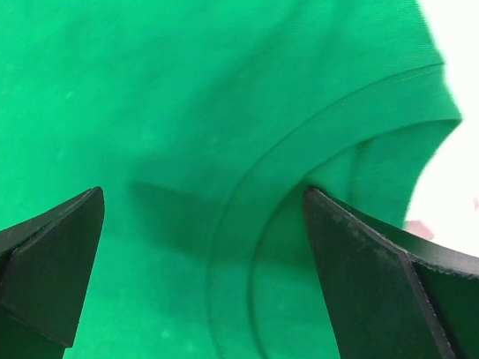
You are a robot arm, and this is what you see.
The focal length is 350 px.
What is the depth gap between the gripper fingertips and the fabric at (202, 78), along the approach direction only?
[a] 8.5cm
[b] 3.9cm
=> b
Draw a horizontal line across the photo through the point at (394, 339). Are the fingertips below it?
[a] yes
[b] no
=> b
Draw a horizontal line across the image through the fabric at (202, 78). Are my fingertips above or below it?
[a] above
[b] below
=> b
